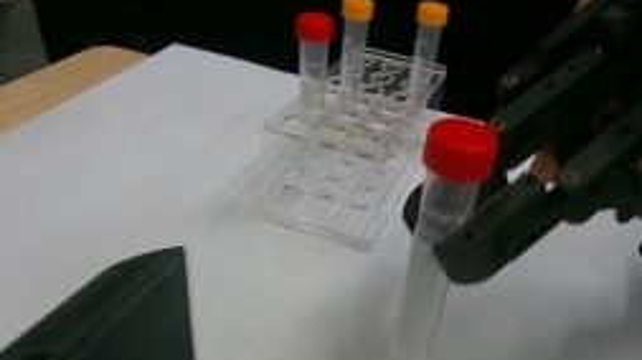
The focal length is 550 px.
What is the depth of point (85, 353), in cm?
6.4
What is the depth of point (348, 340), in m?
0.308
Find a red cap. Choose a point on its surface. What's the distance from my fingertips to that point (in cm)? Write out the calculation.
Where the fingertips would meet: at (422, 293), depth ~ 11.4 cm
Red cap: at (463, 140), depth ~ 15.9 cm
Forward = object depth - fingertip depth = 15.9 - 11.4 = 4.5 cm
Right of the fingertips ~ 1.6 cm
Down from the fingertips ~ -4.1 cm
Distance = sqrt(forward**2 + right**2 + down**2) = sqrt(4.5**2 + 1.6**2 + (-4.1)**2) = 6.3 cm
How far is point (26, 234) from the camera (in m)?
0.341
